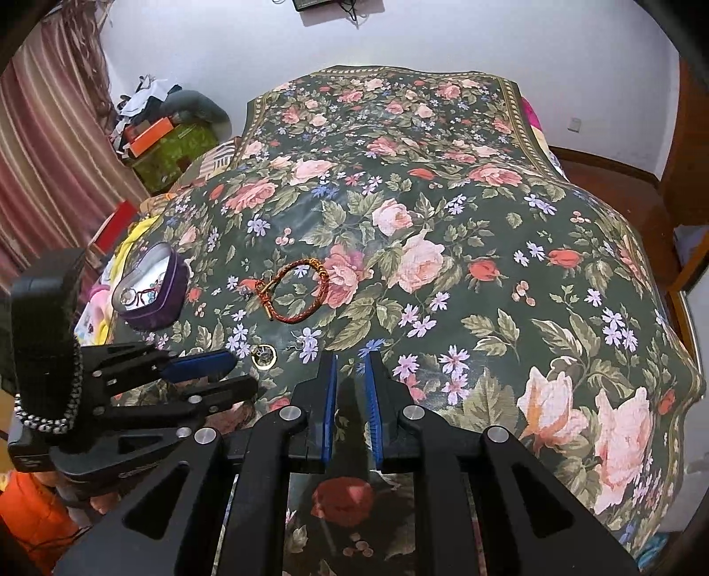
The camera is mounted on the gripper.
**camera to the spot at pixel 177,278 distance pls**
~250 mm

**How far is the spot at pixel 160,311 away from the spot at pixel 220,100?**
~1760 mm

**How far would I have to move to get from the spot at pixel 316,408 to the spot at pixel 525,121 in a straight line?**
~764 mm

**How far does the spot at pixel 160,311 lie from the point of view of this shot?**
~221 mm

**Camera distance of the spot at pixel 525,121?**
~472 mm

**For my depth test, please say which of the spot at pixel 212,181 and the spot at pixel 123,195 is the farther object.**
The spot at pixel 123,195

